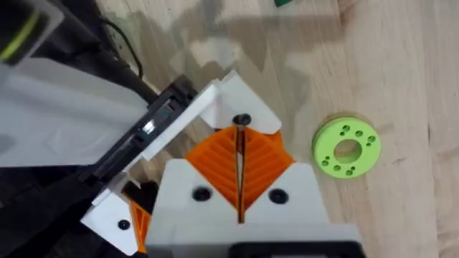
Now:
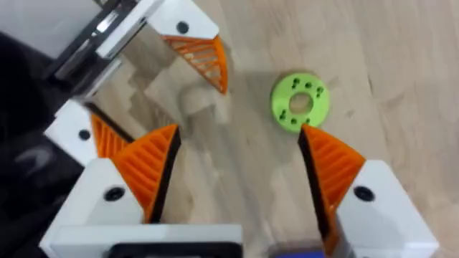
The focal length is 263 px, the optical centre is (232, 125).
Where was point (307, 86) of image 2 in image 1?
[357, 134]
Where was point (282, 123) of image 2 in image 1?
[324, 168]
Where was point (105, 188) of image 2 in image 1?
on the gripper
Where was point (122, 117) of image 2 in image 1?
hidden
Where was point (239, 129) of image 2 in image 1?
hidden
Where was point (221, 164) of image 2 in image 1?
hidden
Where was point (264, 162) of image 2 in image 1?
hidden
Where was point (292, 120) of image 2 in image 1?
[336, 166]
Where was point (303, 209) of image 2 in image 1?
hidden
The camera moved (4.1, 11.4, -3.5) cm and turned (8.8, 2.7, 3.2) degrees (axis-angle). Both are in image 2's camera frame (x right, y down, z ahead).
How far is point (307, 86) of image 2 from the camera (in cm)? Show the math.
Match in image 1: (357, 134)
Lens distortion: small
Without the rotation = (357, 134) rotated by (-8.8, -2.7, -3.2) degrees = (345, 168)
Shift in y = 168 − 86 = 82 px
Pixels from centre = 168 − 125 = 43 px
Depth = (focal length × move down − pixels from centre × move ahead) / shift = (263 × 11.4 − 43 × (-3.5)) / 82 = (2998.2 − (-150.5)) / 82 = 3148.7 / 82 = 38.4 cm
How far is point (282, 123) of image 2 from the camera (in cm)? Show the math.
Match in image 1: (324, 168)
Lens distortion: small
Without the rotation = (324, 168) rotated by (-8.8, -2.7, -3.2) degrees = (317, 205)
Shift in y = 205 − 123 = 82 px
Pixels from centre = 205 − 125 = 80 px
Depth = (focal length × move down − pixels from centre × move ahead) / shift = (263 × 11.4 − 80 × (-3.5)) / 82 = (2998.2 − (-280)) / 82 = 3278.2 / 82 = 40.0 cm
